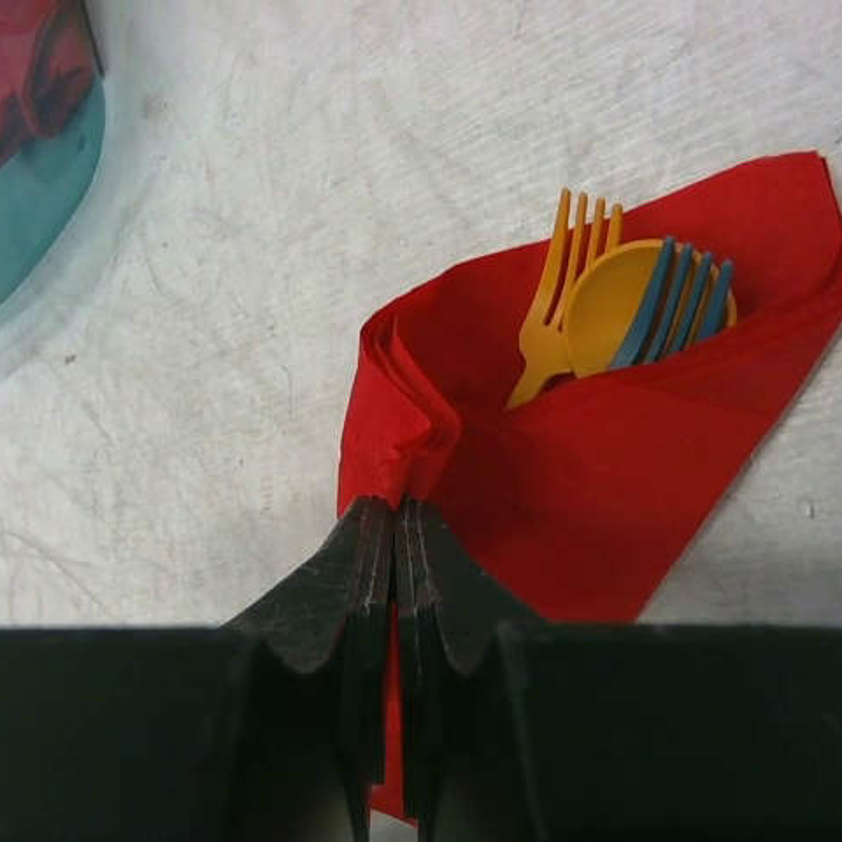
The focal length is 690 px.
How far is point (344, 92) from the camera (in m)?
0.24
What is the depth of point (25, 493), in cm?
37.8
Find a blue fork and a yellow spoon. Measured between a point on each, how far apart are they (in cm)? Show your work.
Blue fork: at (658, 334), depth ≈ 16.2 cm
Yellow spoon: at (600, 311), depth ≈ 16.9 cm
Offset in the image plane ≈ 1.3 cm
Depth offset = 16.9 − 16.2 = 0.7 cm
Straight-line distance = √(offset in the image plane² + depth offset²) = √(1.3² + 0.7²) = 1.5 cm
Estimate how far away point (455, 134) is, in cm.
21.7
